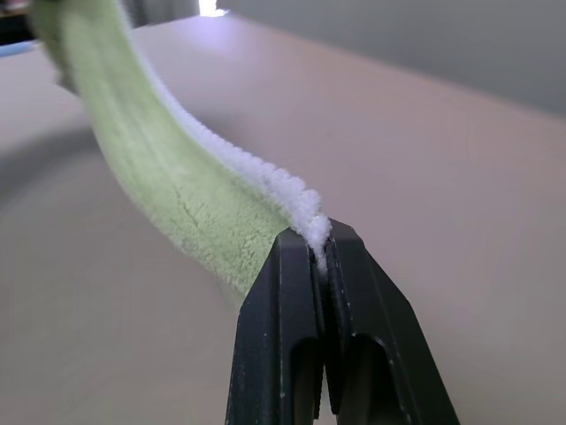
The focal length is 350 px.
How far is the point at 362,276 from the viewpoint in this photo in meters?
0.069

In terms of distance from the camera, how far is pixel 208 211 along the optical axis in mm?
126

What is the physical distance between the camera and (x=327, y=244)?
0.261ft

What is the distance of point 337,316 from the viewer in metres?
0.065

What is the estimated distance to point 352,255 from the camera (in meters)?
0.074

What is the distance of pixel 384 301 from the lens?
0.065 metres

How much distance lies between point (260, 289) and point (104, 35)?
224mm

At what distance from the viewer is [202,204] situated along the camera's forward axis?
12.8cm

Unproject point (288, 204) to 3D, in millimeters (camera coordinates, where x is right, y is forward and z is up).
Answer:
(3, 96, 2)

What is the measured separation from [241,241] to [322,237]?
1.58 inches

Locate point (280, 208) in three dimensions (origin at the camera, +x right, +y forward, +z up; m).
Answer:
(0.001, 0.099, 0.001)

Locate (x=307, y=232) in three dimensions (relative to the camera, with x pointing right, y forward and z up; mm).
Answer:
(7, 84, -5)

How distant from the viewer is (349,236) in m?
0.080

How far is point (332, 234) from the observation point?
0.081 metres
